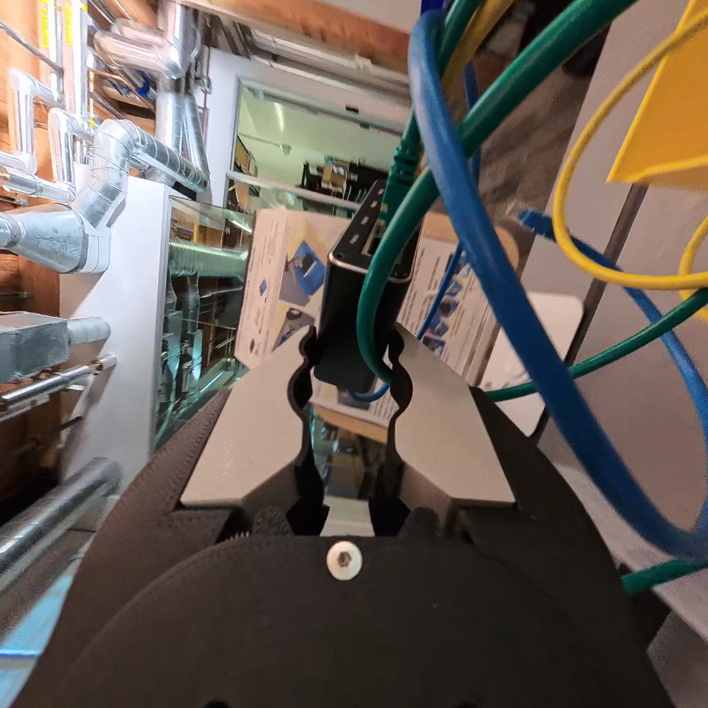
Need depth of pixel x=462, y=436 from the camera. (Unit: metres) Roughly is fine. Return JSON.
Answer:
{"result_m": 0.08}
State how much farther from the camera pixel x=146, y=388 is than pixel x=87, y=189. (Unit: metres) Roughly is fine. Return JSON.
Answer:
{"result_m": 0.64}
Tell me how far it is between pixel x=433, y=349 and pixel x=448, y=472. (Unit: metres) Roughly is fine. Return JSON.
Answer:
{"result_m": 0.37}
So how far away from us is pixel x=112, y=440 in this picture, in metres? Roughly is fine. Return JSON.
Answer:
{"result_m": 2.80}
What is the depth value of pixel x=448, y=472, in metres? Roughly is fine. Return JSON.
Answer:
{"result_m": 0.07}
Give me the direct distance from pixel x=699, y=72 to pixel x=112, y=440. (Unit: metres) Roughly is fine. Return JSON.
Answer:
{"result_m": 3.77}
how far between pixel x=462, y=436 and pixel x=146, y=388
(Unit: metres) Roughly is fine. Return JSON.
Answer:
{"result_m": 3.26}
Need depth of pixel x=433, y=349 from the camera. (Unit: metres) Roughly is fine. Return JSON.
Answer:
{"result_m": 0.42}
